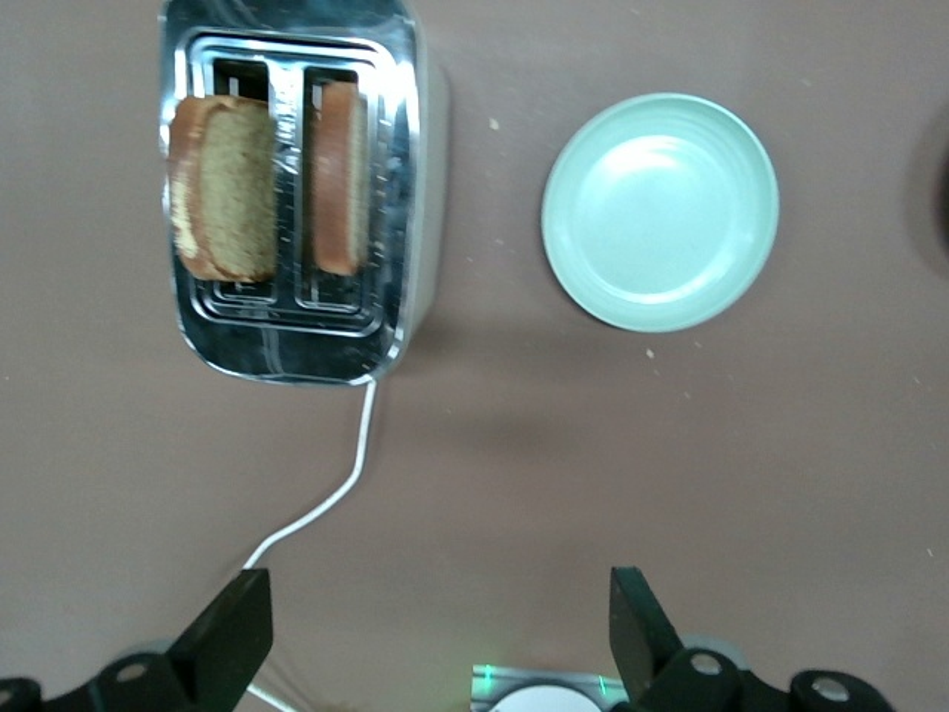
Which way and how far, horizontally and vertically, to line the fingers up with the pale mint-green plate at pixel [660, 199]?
0.168 metres to the right; 0.174 metres up
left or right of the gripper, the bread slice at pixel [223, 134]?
left
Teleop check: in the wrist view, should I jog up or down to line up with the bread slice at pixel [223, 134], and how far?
0.173 metres up
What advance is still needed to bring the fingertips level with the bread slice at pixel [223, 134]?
0.163 metres
